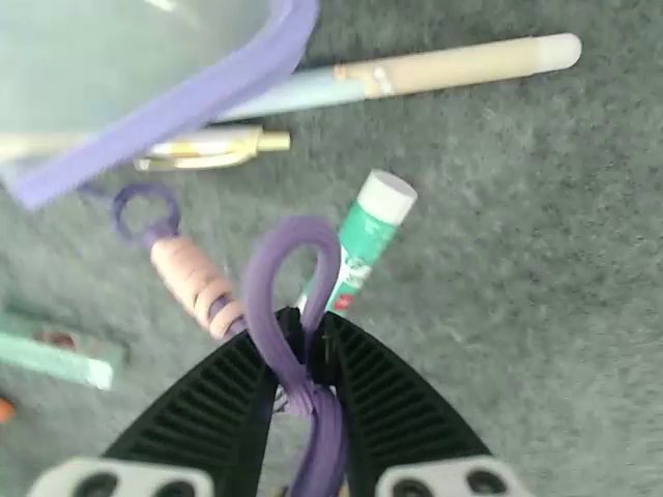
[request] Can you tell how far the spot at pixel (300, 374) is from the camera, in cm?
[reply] 11.4 cm
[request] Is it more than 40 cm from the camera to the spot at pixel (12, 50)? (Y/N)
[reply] N
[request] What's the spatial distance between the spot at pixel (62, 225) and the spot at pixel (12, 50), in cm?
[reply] 6.9 cm
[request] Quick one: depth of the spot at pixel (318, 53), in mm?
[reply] 168 mm
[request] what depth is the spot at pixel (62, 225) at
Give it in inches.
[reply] 7.8 in
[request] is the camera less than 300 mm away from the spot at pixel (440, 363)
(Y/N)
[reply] Y
